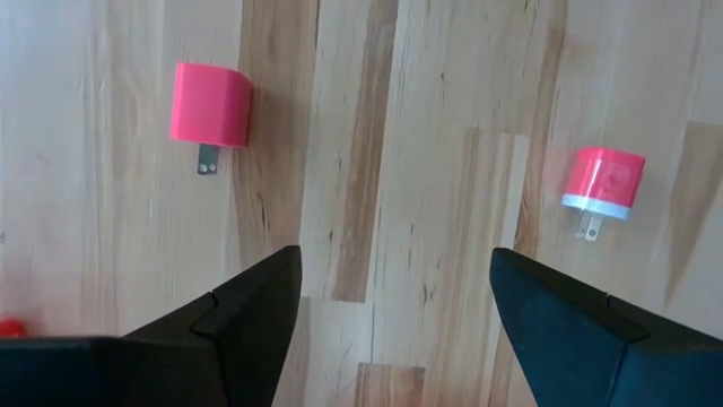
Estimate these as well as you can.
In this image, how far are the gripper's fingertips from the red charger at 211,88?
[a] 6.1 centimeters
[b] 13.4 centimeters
b

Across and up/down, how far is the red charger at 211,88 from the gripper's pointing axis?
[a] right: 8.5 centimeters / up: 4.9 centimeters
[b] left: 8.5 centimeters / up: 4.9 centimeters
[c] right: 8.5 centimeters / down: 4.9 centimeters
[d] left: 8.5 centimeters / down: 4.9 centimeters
b

